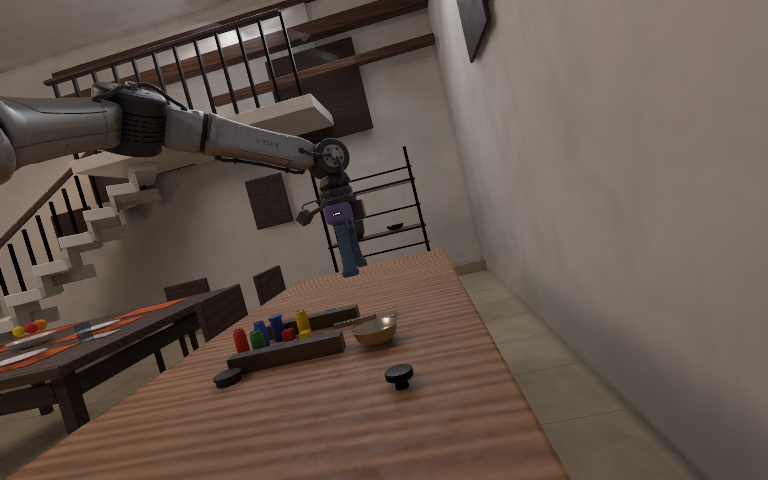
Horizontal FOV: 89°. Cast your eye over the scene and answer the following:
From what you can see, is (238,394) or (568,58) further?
(568,58)

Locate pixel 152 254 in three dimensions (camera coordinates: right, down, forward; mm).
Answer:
(-3246, 203, 5530)

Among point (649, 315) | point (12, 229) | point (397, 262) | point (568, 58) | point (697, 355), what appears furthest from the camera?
point (12, 229)

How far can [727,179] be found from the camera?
2.894 feet

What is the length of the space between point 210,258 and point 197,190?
946 mm

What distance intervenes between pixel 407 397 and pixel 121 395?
3961 mm

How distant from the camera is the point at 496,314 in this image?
3.321 metres

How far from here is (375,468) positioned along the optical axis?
572mm

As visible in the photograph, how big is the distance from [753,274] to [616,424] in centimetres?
101.7

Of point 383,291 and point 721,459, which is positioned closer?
point 721,459

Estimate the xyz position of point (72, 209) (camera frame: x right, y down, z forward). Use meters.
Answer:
(-4.394, -0.430, 5.564)

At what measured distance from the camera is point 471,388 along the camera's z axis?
733 mm

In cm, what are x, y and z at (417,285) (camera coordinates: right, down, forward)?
(14.8, 20.2, 174.7)

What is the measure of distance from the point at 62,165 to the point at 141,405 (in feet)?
19.830

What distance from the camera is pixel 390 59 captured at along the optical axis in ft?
16.439

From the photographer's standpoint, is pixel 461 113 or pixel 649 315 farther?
pixel 461 113

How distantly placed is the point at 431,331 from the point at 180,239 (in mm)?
5287

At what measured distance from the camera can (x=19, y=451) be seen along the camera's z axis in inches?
114.28

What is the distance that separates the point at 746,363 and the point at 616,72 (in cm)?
86.7

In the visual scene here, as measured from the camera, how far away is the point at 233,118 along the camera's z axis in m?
4.139

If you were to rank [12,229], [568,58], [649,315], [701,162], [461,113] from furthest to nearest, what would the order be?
[12,229] → [461,113] → [568,58] → [649,315] → [701,162]

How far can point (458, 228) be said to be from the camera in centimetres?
514.5

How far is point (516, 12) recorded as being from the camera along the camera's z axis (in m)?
1.923
